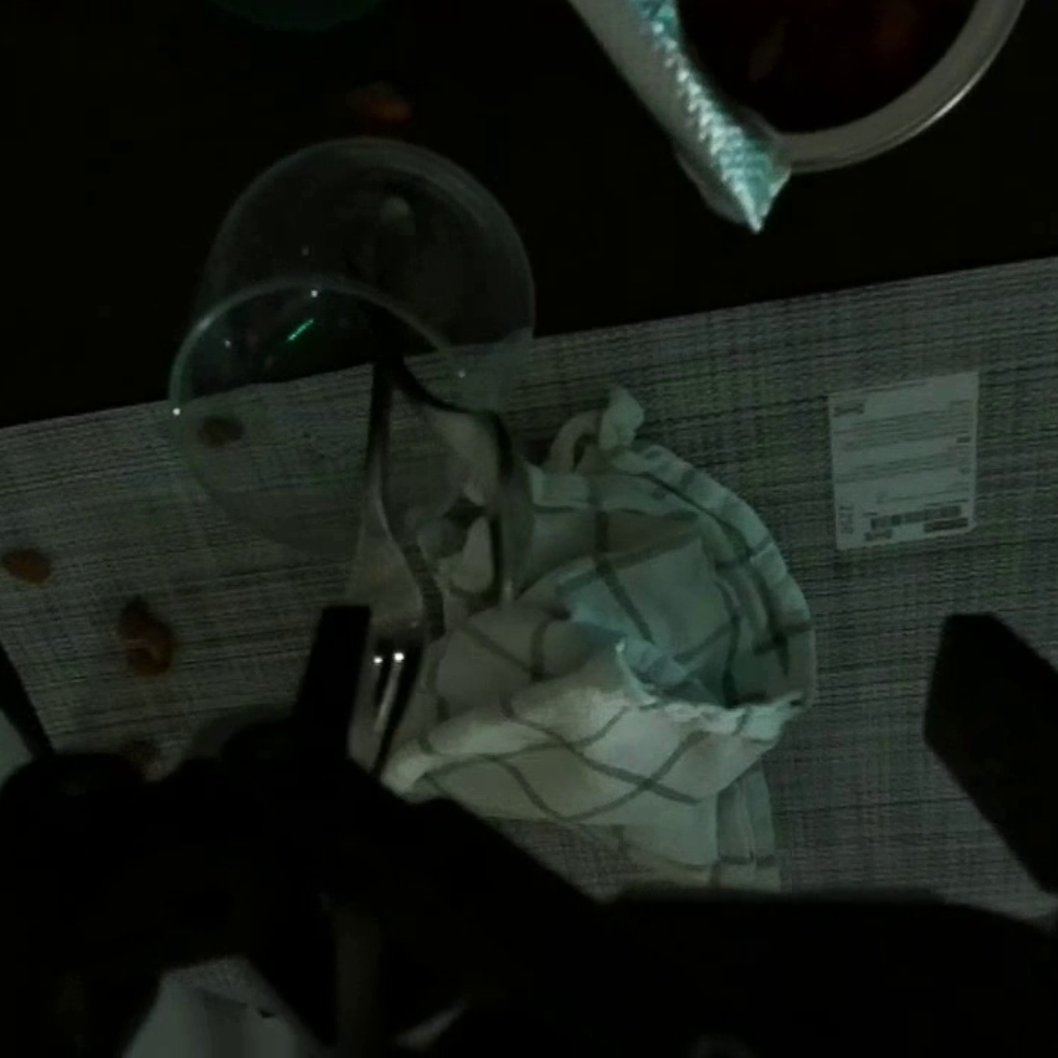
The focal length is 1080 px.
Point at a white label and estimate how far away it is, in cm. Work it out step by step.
Location: (900, 423)
Endpoints: (832, 465), (974, 456)
Size in pixels = sqrt((974 - 832)**2 + (465 - 456)**2) = 142 px
True size ~ 4.4 cm
Depth = focal length * true size / size in pixels = 1080 * 4.4 / 142 = 33.5 cm
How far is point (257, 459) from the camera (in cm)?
37.2
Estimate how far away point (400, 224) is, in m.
0.316
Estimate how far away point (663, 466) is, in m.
0.354
